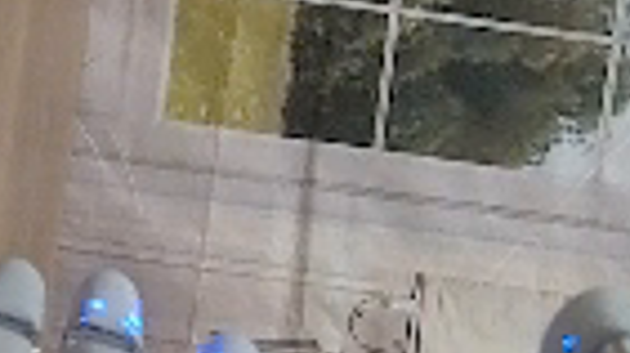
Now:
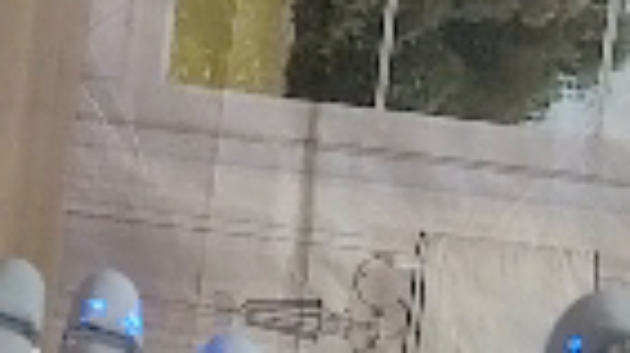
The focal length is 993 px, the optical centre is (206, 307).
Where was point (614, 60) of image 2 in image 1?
[615, 104]
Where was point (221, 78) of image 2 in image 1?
[217, 115]
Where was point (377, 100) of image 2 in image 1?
[375, 140]
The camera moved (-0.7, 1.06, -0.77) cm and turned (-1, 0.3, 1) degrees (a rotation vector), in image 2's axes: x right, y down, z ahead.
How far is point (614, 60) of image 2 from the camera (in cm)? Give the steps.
Same point in image 1: (615, 104)
Lens distortion: small, but non-square pixels can throw off triangulation
Estimated depth ≈ 58.1 cm
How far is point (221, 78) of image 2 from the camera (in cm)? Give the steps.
Same point in image 1: (217, 115)
Lens distortion: small, but non-square pixels can throw off triangulation
Estimated depth ≈ 58.3 cm
